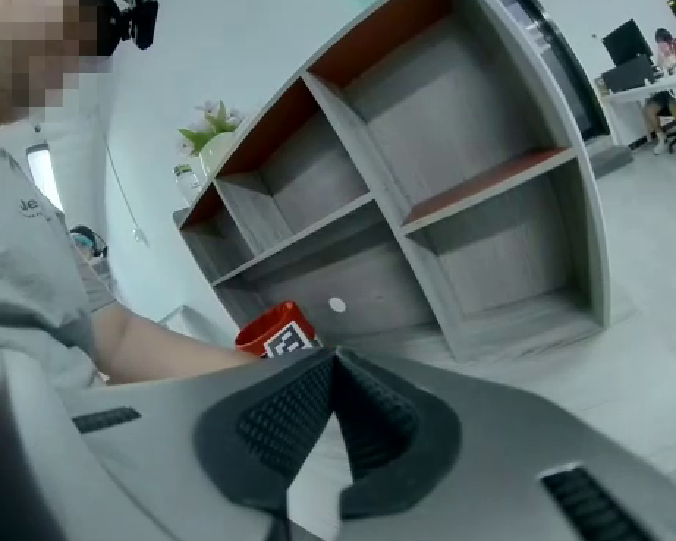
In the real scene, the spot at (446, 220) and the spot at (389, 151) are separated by 17 centimetres, point to point.
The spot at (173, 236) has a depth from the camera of 95 centimetres.
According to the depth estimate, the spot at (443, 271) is 43 centimetres from the camera.
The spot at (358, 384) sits 9 centimetres from the camera.
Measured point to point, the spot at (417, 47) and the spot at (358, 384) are 47 centimetres apart.
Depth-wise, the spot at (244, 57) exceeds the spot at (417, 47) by 13 centimetres.
